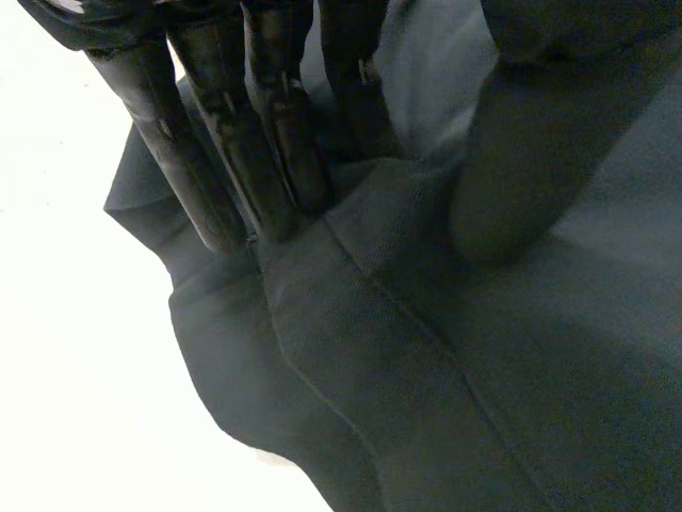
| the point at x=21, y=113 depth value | 53.9 cm |
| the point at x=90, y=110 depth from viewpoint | 58.2 cm |
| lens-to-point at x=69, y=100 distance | 56.5 cm |
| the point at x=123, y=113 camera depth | 60.7 cm |
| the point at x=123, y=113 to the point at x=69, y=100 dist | 6.6 cm |
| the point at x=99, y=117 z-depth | 59.2 cm |
